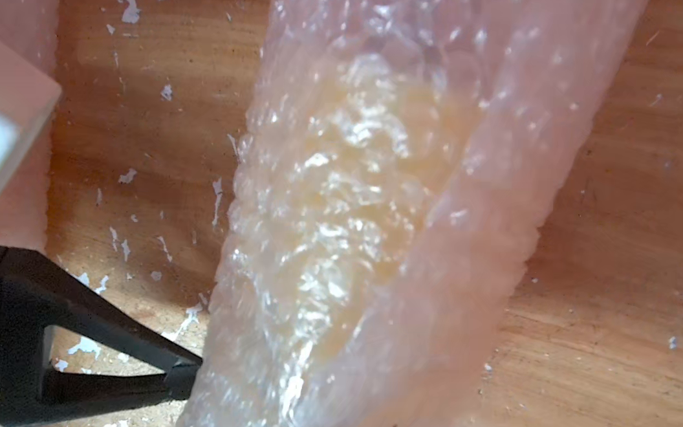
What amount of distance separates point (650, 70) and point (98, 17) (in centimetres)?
24.2

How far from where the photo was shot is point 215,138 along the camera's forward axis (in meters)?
0.20

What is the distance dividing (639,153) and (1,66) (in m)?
0.19

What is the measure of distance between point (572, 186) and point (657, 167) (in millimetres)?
26

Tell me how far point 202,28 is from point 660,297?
21.3 cm

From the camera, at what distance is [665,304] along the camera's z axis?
6.48 inches

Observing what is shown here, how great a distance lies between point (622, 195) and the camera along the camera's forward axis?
169 mm

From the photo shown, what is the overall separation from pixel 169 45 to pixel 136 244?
0.304 ft

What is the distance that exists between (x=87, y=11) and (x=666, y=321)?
28.6cm

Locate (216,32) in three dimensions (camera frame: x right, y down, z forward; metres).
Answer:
(-0.060, -0.078, 0.206)

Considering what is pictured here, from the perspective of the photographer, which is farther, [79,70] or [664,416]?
[79,70]

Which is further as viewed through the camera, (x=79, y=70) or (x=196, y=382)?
(x=79, y=70)

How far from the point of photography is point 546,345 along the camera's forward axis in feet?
0.56

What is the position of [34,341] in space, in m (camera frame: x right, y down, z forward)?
(-0.106, 0.041, 0.135)

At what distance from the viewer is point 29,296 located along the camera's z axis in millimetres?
133

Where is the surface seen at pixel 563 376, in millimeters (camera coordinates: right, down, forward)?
(82, 58, 170)

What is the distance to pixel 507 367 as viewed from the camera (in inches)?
6.84

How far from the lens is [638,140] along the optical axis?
16.9 centimetres

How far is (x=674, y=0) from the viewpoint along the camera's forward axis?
0.556ft

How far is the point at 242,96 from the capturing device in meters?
0.20
